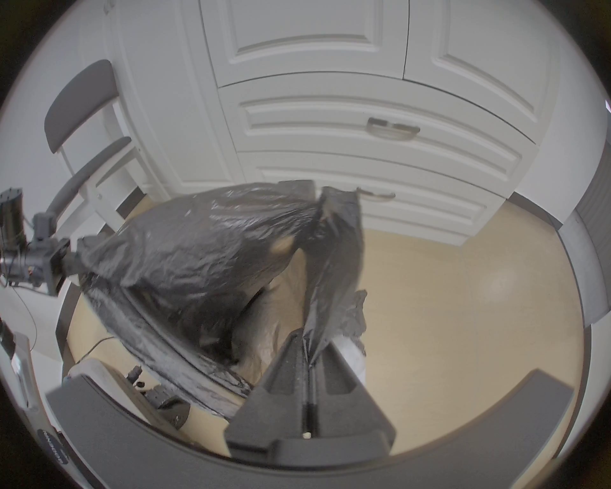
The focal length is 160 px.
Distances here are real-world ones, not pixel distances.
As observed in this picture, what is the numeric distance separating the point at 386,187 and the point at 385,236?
7.70 inches

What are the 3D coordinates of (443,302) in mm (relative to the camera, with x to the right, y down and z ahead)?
(416, 174, 392)

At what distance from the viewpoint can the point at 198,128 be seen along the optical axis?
365mm

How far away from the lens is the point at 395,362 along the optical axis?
324mm

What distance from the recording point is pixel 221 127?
1.173 ft

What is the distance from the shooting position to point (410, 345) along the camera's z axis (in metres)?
0.34

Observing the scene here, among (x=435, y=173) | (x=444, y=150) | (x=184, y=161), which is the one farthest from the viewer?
(x=184, y=161)

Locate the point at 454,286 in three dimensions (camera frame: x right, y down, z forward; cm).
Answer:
(48.7, 13.3, 41.6)

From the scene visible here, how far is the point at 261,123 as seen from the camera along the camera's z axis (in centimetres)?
33.6

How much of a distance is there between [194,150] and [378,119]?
54.3cm

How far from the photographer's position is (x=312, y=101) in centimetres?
27.5

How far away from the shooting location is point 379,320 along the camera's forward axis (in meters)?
0.39

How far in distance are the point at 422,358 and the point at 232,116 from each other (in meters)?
0.79

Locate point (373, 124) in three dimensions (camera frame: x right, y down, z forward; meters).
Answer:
(0.143, -0.252, 0.282)

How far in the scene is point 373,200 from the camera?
0.45m

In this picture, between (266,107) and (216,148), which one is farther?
(216,148)

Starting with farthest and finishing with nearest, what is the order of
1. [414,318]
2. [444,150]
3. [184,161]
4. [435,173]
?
[184,161], [414,318], [435,173], [444,150]

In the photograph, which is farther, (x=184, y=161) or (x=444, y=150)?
(x=184, y=161)

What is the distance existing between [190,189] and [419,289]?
94.0 centimetres

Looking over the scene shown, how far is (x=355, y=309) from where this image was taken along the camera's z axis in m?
0.31

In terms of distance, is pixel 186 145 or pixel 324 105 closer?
pixel 324 105

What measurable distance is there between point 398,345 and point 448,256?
0.37 meters

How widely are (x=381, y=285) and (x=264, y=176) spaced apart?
477 mm
